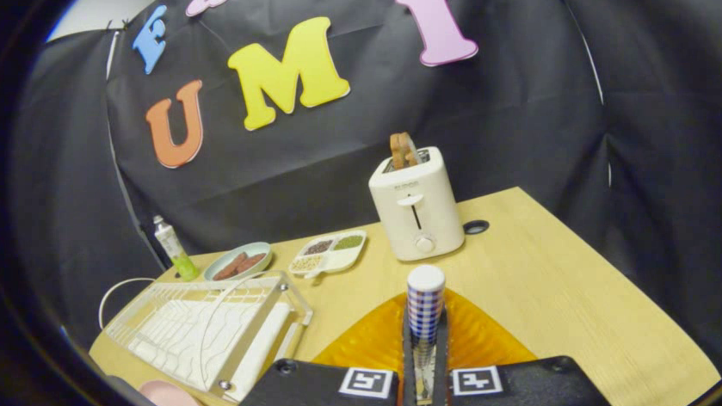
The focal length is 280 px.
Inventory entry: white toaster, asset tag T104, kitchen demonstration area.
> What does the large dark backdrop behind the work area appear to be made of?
Black fabric or sheeting
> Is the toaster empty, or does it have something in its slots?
Bread in its slots
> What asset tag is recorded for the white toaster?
The asset tag recorded for the white toaster is T104.
> farther from camera: point <298, 254> than the spot located at <374, 343>? (yes/no)
Yes.
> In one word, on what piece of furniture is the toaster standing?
Table
